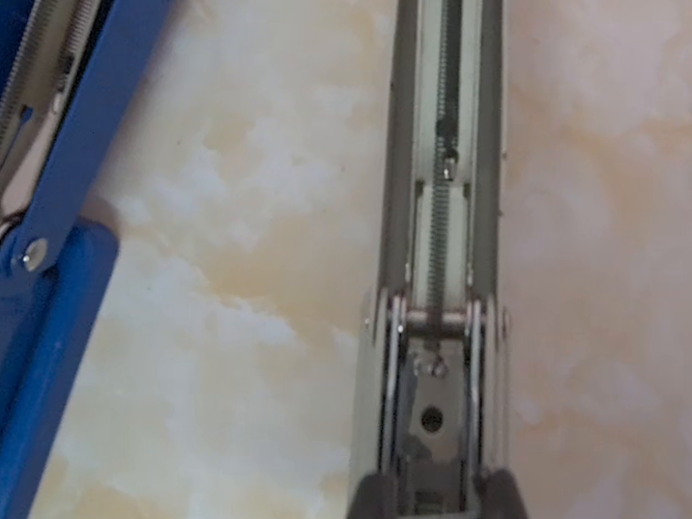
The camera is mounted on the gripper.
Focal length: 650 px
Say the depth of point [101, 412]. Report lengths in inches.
~6.1 inches
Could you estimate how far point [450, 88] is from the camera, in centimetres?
~12.0 centimetres
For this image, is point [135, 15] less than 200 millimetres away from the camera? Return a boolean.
true
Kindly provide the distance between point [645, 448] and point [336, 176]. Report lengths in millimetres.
~84 millimetres
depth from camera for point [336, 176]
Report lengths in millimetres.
~147 millimetres
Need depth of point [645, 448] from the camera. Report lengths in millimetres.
~135 millimetres
